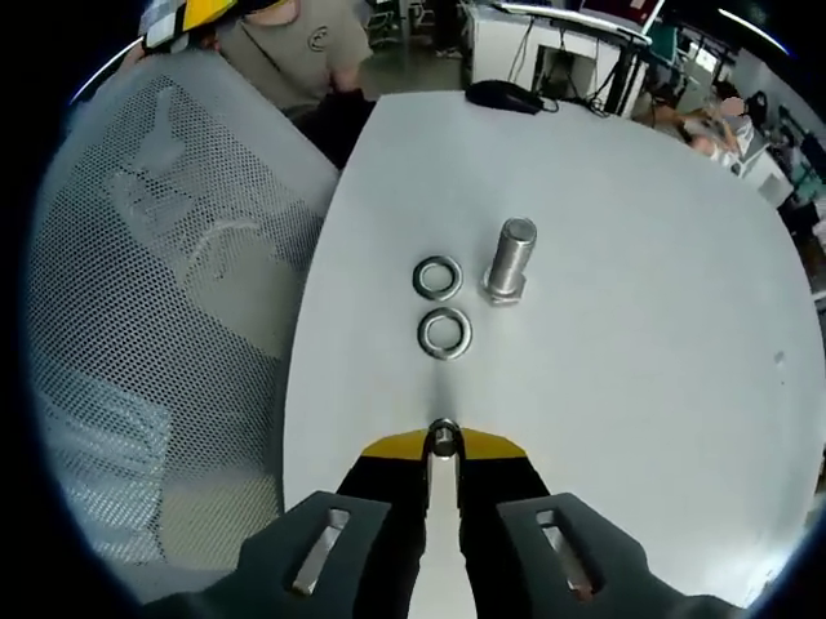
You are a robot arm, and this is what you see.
With image rows numbered from the top starting at zero, is the row number of the black mouse larger than that of the washer seen at (436,261)?
no
If this photo were rotated 180 degrees, which would then sit nearer the top edge, the washer seen at (436,261) or the black mouse?
the washer
